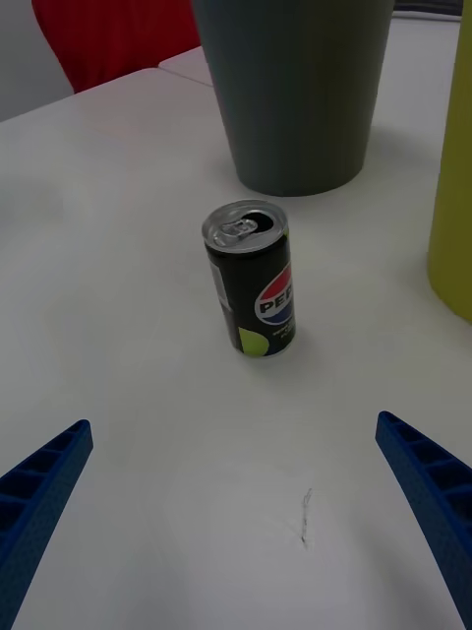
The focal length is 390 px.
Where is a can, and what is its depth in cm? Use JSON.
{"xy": [250, 254], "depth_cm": 21.5}
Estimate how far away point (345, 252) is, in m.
0.355
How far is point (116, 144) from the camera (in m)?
0.603
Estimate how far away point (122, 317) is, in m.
0.333
